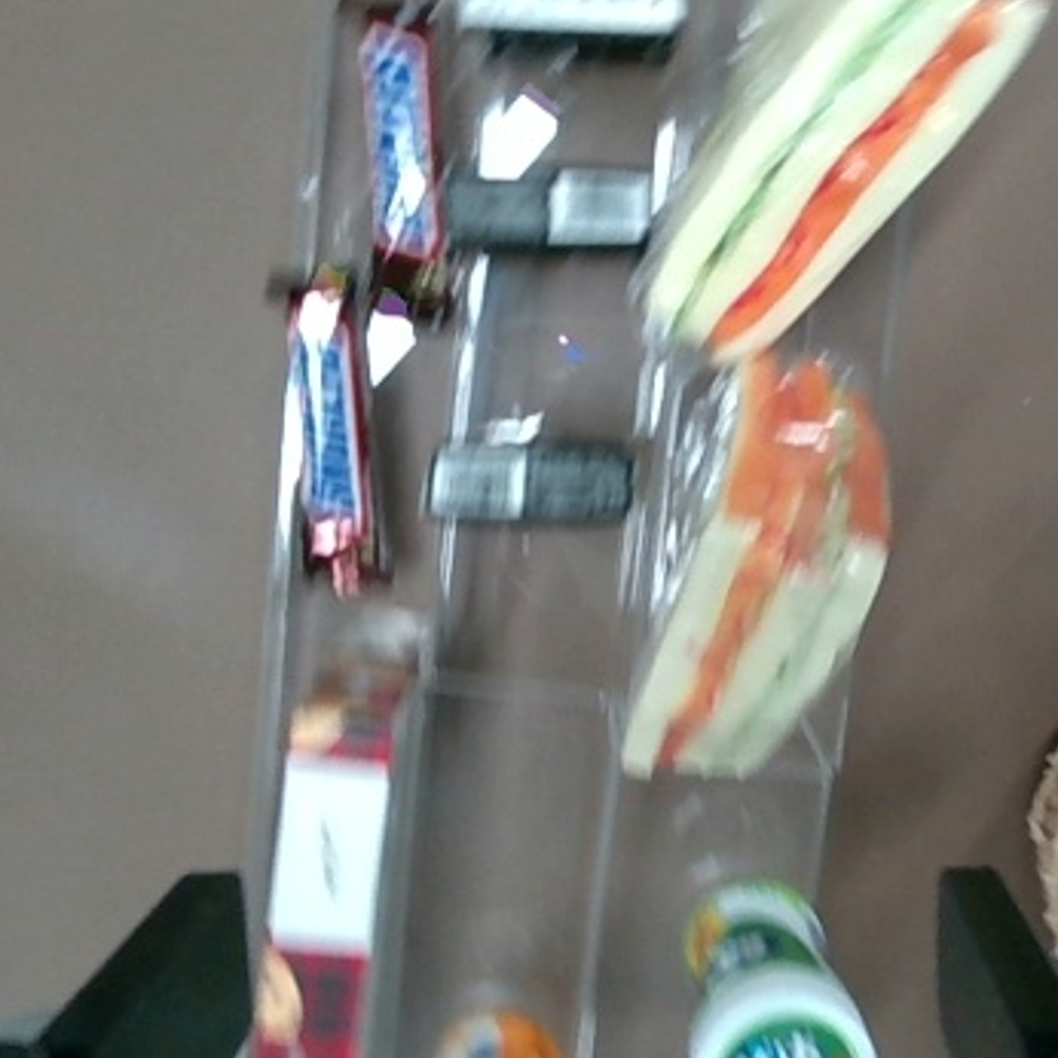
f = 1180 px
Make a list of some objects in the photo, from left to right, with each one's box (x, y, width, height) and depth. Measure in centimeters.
blue red candy bar: [290, 272, 92, 321]; 51.0 cm
wrapped sandwich: [624, 355, 266, 422]; 32.2 cm

